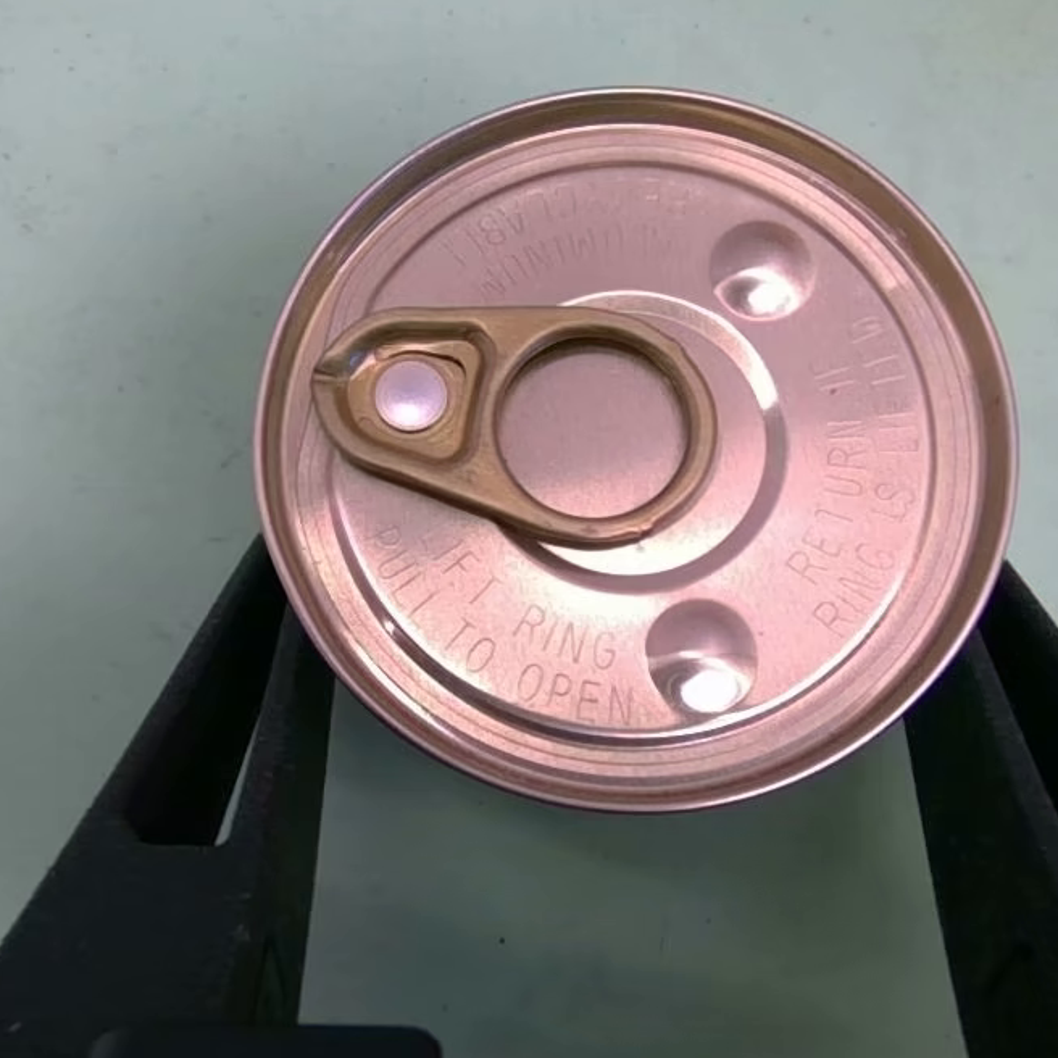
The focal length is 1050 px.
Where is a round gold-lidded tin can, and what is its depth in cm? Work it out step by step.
Position in the image: (637, 420)
Edge pixels: (257, 450), (1015, 450)
Span in pixels = 1015 - 257 = 758 px
Actual span ≈ 7.1 cm
Distance = focal length · actual span / span in pixels = 1050 · 7.1 / 758 = 9.8 cm
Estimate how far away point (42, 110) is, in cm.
14.1
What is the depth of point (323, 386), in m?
0.10
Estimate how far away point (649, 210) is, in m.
0.10
